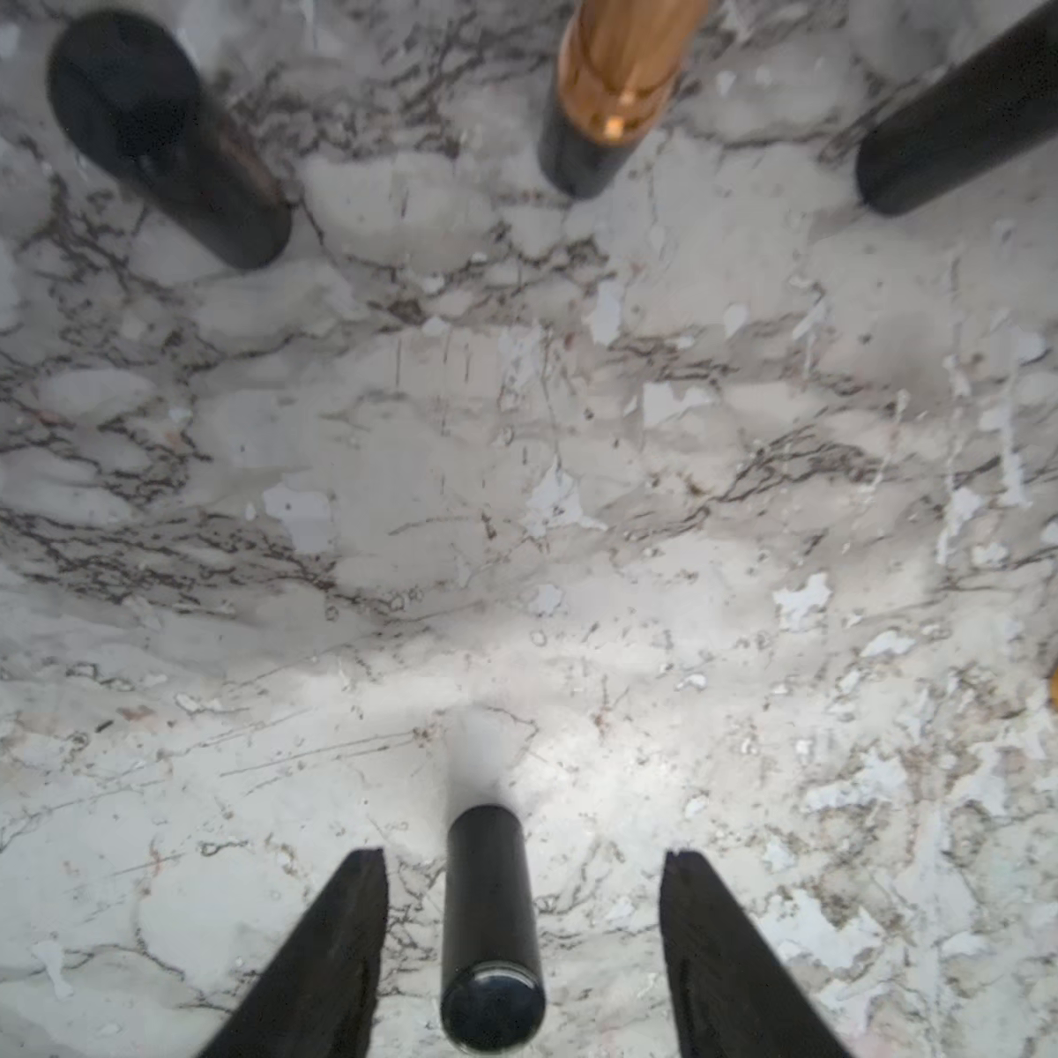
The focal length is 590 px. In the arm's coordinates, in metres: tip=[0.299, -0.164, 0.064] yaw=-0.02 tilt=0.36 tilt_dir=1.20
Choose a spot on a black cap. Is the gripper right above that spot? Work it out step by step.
Black cap: at (492, 916)
Spot straight below the gripper: (491, 725)
Offset right in the image ≈ -0.004 m
Offset up in the image ≈ -0.023 m
Image right, in the arm's axes = (cos(yaw), sin(yaw)) = (cos(-0.02), sin(-0.02)) = (1.000, -0.020)
Image up, in the arm's axes = (-sin(yaw), cos(yaw)) = (0.020, 1.000)
Move = offset right × image right + offset up × image up = -0.004 × (1.000, -0.020) + (-0.023) × (0.020, 1.000) = (-0.004, -0.023) m
Goal = tip + move = (0.299, -0.164) + (-0.004, -0.023) = (0.295, -0.187) m
Distance to move = √((-0.004)² + (-0.023)²) = 0.023 m
Lined up (within 0.02 m)? 0.023 ≥ 0.02, so no
